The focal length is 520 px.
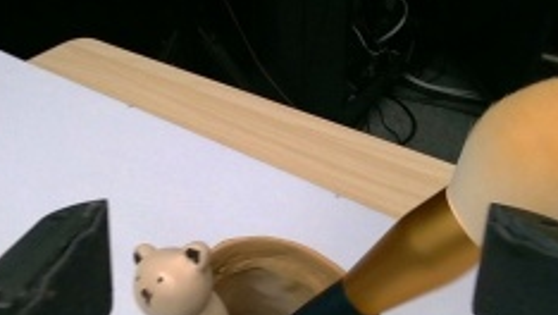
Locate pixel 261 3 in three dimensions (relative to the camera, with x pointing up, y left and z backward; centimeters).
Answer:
(40.2, 5.0, -139.1)

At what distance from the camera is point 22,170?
1.207 ft

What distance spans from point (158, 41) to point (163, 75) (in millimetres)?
764

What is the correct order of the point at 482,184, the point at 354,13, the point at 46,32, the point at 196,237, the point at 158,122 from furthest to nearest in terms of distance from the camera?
1. the point at 354,13
2. the point at 46,32
3. the point at 158,122
4. the point at 196,237
5. the point at 482,184

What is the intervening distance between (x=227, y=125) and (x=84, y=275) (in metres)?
0.369

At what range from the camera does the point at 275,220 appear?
12.69 inches

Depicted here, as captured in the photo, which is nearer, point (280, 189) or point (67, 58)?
point (280, 189)

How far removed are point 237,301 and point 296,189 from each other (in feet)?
0.435

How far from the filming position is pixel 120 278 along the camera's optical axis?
290mm

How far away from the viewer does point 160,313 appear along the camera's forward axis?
163mm

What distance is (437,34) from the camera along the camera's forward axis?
163.2cm

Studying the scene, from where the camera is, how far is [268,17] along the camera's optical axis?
4.602 ft

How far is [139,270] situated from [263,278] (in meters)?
0.063

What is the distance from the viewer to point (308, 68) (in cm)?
142.5

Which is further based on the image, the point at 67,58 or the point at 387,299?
the point at 67,58

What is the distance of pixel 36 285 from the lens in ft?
0.209

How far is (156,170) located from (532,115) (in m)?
0.269

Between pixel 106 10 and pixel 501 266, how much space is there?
107.9cm

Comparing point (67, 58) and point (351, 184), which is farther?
point (67, 58)

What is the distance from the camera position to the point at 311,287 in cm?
20.9

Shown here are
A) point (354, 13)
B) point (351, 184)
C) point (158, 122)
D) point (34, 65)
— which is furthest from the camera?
point (354, 13)

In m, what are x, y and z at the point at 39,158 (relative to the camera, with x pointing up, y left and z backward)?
(-0.001, 0.180, -0.378)

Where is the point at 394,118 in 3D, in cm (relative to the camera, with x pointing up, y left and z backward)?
(11.4, -33.8, -157.1)
